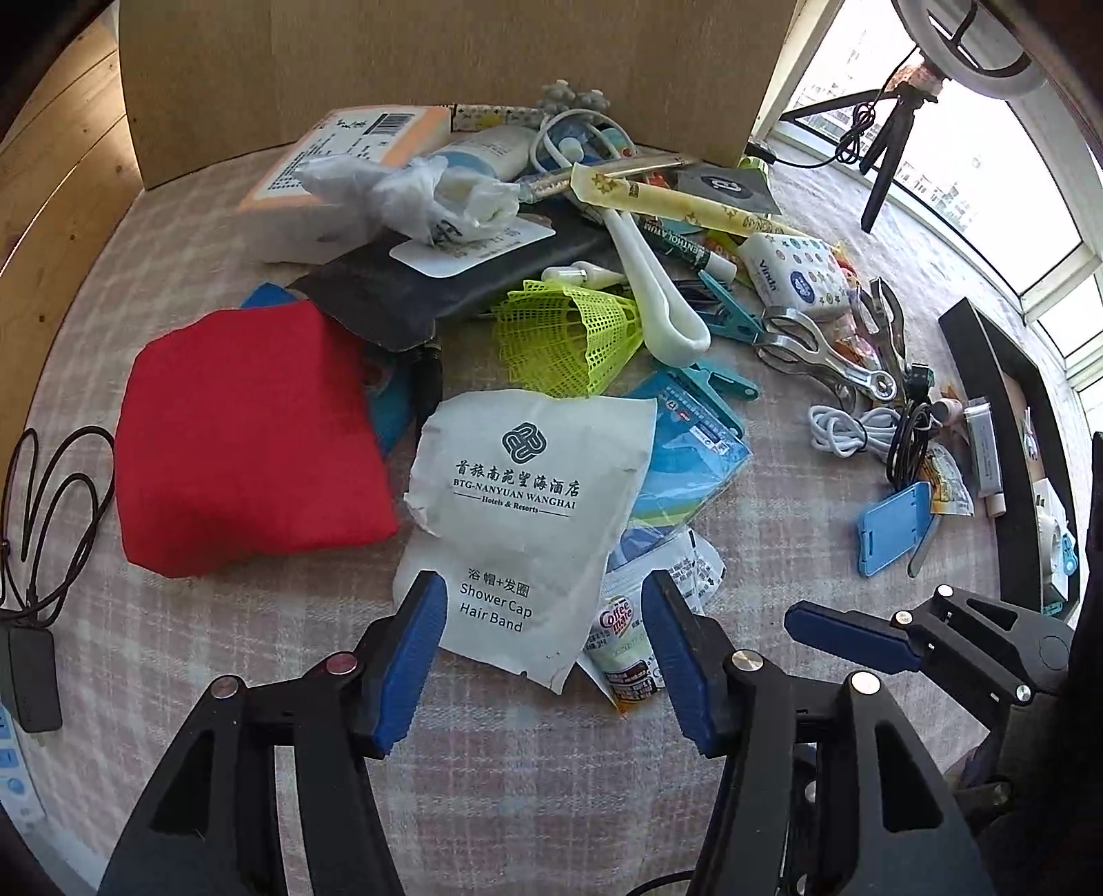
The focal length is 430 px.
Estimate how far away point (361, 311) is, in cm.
12.4
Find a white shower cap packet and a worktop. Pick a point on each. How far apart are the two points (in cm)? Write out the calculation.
White shower cap packet: pixel (527, 510), depth ~ 12.3 cm
Worktop: pixel (206, 654), depth ~ 11.8 cm
Gap in the image plane ~ 14.5 cm
Depth gap = 12.3 - 11.8 = 0.5 cm
Total distance = sqrt(gap in the image plane**2 + depth gap**2) = sqrt(14.5**2 + 0.5**2) = 14.5 cm
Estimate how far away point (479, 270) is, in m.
0.140
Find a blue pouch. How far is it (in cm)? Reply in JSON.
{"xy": [697, 454], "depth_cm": 15.5}
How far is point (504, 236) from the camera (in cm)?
15.6
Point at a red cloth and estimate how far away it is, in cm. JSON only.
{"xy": [241, 441], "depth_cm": 10.6}
